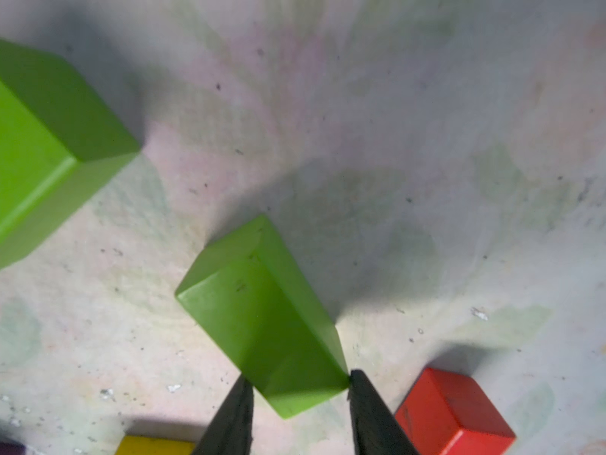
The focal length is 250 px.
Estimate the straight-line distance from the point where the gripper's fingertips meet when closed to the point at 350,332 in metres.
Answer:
0.036

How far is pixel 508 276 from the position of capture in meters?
0.117

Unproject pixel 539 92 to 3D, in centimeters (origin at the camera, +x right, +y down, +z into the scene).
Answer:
(8.1, -4.3, 9.1)

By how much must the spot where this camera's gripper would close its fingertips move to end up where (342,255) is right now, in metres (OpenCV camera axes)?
(0.019, -0.042, 0.011)

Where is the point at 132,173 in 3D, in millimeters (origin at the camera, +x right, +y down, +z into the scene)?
(-59, -17, 86)

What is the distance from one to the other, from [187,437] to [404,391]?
4.70 inches

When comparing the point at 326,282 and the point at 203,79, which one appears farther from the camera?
the point at 326,282

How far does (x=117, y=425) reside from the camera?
126mm

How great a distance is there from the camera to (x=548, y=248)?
11.4cm

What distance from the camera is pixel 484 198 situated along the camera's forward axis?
0.103 metres

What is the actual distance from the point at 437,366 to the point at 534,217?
3.10 inches

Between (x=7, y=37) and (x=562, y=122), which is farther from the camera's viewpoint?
(x=562, y=122)

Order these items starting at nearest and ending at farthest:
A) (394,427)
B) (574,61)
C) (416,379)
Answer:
(394,427) < (574,61) < (416,379)

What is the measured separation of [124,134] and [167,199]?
2.3 cm

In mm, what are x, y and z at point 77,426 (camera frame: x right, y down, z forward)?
(-116, 95, 124)

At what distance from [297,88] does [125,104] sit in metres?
0.054

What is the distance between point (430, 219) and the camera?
10.4 cm

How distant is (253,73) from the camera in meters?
0.080

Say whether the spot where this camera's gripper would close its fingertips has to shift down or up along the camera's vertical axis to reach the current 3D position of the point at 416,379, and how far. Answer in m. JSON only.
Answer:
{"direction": "down", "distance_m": 0.022}

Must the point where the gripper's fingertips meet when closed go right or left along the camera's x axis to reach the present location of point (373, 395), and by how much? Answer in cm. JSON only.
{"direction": "right", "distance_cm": 2.5}

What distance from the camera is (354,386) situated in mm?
85

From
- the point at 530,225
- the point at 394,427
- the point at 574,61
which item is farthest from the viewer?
the point at 530,225

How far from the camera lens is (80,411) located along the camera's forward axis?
4.75 inches

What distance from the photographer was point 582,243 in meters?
0.115

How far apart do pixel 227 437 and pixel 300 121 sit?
88 millimetres

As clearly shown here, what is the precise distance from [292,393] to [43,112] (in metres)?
0.098
